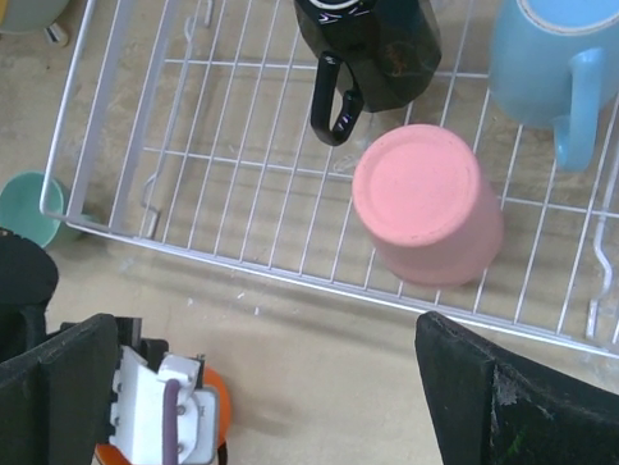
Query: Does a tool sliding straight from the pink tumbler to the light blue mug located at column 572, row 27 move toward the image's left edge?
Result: no
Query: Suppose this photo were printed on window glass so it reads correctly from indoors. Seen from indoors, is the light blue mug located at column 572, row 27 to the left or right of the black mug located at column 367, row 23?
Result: right
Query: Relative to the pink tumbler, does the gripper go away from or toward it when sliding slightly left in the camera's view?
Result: away from
